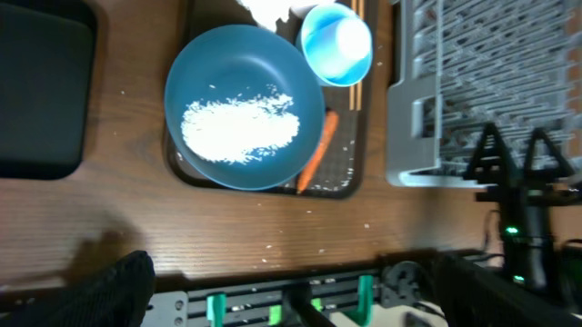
Q: Which direction in the image, down or up, should the carrot be moved toward the black tray near 336,181? Format: JSON
A: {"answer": "down"}
Q: Is the black tray near 336,181 right or left of the gripper's fingertips from this viewpoint? Format: JSON
A: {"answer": "right"}
Q: Determine whether the carrot lies to the left or right of the gripper fingers in image coordinates. Format: JSON
A: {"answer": "right"}
